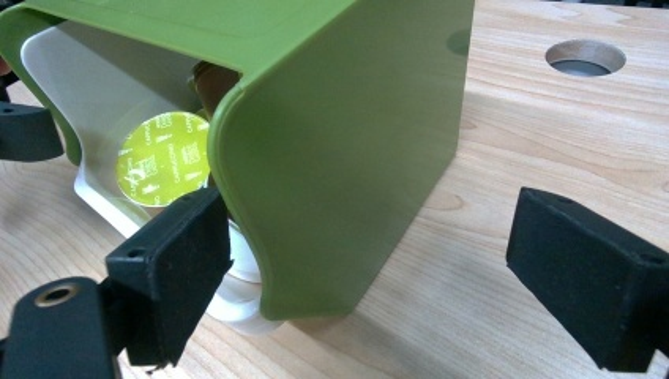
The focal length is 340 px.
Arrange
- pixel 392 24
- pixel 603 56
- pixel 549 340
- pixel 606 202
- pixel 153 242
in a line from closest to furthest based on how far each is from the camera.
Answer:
pixel 153 242 < pixel 392 24 < pixel 549 340 < pixel 606 202 < pixel 603 56

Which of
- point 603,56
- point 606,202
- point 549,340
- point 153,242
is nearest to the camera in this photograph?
point 153,242

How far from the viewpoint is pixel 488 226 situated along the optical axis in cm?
17.9

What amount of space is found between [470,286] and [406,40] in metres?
0.114

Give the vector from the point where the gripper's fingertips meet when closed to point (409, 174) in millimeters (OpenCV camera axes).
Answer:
(26, -13, 47)

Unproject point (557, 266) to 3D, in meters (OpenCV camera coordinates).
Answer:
(0.049, 0.017, 0.075)

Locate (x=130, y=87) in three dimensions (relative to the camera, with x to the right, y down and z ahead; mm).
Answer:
(-102, -51, 171)

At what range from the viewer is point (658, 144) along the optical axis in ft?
0.631

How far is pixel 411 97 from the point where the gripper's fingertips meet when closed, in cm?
5.1

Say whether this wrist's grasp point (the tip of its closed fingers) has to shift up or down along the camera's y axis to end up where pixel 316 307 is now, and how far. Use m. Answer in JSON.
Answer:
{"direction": "down", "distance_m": 0.038}

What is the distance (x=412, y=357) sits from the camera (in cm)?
14.7

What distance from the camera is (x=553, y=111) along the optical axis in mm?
224

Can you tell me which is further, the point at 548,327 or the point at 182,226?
the point at 548,327

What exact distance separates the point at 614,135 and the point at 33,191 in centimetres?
41.0

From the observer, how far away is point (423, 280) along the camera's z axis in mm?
167

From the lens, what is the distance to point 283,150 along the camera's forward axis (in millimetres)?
82

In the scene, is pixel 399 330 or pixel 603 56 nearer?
pixel 399 330

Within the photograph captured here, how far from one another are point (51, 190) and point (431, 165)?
0.939 feet

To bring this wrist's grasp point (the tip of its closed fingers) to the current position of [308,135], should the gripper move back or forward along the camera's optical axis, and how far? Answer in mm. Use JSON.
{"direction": "back", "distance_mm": 24}

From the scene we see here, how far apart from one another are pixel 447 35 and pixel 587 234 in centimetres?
10.2

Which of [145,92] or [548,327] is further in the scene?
[145,92]

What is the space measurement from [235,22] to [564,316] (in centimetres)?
10.5

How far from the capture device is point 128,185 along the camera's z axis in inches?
6.56

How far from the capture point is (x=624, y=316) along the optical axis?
0.061m

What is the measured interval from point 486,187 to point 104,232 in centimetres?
24.3

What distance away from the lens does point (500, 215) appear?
18.2 cm

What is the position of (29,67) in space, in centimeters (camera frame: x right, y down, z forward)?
(-11.9, -4.8, 13.3)
